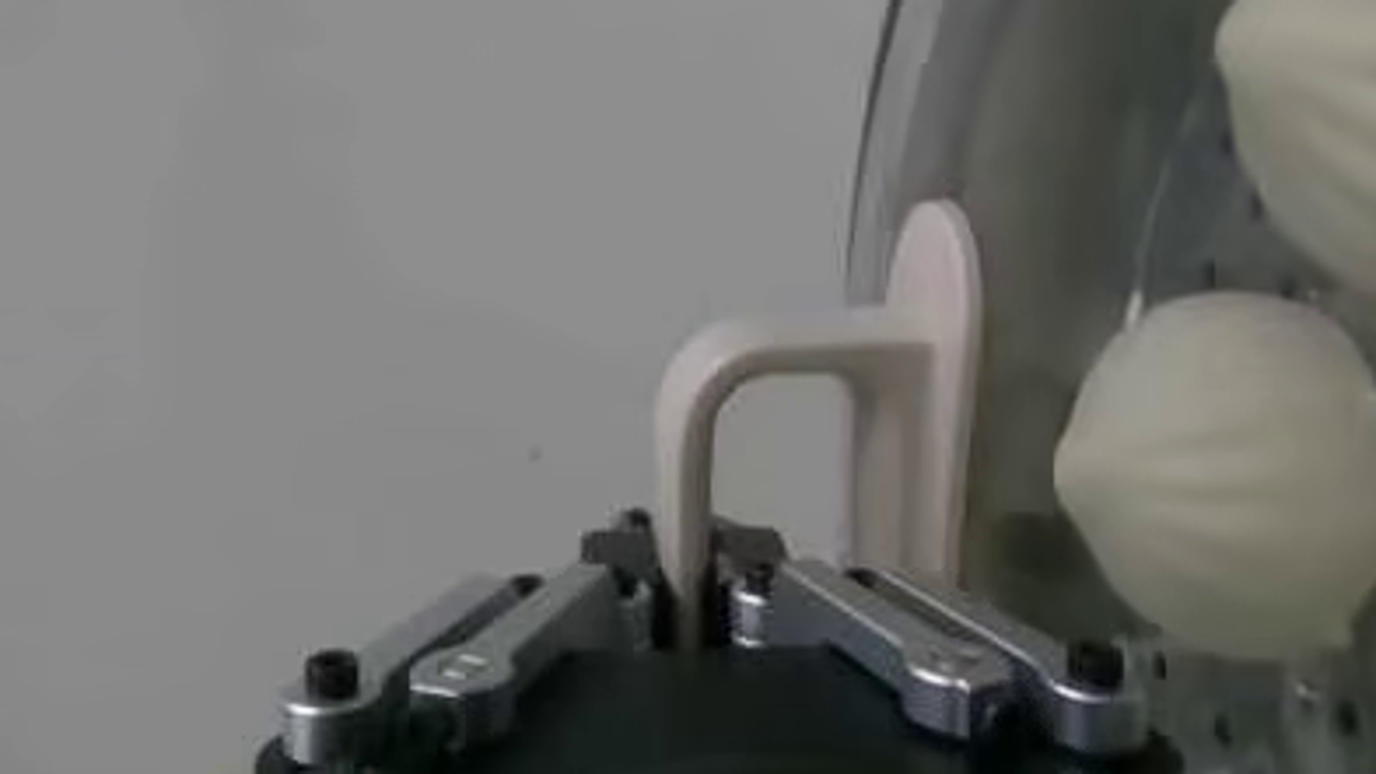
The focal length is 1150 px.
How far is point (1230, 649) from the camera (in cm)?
23.3
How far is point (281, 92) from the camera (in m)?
0.49
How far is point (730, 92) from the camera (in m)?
0.50
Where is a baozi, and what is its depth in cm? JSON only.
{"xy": [1230, 446], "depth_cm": 22.5}
